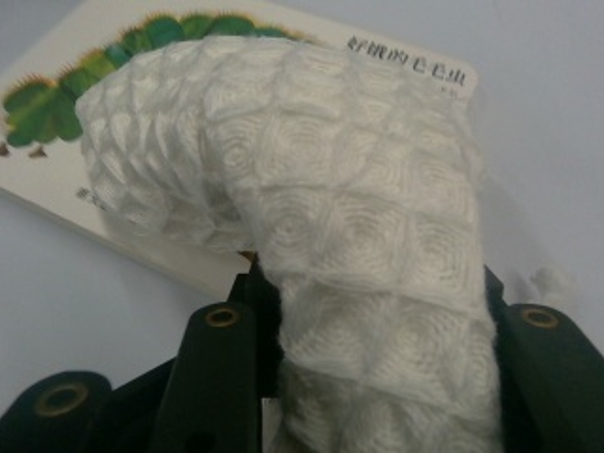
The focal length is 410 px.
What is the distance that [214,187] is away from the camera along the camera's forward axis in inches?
3.35

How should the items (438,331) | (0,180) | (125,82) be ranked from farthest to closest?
(0,180)
(125,82)
(438,331)

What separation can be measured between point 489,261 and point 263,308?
0.297 ft

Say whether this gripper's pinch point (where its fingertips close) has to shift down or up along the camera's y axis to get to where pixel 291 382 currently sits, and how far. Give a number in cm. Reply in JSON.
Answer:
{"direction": "down", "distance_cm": 1.8}

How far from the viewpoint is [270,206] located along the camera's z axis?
71 millimetres

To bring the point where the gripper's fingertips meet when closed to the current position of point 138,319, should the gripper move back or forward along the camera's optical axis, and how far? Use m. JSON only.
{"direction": "forward", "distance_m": 0.024}

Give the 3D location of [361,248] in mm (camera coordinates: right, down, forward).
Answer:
(10, 4, 66)

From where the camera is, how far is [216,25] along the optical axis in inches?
7.08

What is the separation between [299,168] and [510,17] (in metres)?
0.184

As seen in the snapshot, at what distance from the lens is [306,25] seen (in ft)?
0.584

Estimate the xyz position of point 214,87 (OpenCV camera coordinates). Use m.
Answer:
(-0.017, -0.026, 0.078)

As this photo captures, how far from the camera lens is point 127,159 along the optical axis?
0.307ft

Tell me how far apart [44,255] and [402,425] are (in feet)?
0.463

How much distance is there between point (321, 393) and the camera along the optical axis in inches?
2.61

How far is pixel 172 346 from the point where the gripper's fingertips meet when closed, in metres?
0.065

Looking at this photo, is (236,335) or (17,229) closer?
(236,335)

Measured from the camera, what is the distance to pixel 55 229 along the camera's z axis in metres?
0.155

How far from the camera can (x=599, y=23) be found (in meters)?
0.188

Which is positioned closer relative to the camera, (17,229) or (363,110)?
(363,110)

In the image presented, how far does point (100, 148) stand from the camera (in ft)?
0.316

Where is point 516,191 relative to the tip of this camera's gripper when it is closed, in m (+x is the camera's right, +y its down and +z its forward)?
(0.066, -0.021, 0.037)

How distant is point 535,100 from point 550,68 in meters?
0.022

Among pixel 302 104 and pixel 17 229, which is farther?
pixel 17 229

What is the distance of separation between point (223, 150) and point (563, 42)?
7.40 inches

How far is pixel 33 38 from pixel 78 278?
0.142m

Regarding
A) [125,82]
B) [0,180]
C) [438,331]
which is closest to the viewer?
[438,331]

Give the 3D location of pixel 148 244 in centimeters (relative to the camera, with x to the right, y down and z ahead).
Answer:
(-4.5, 0.5, 12.3)
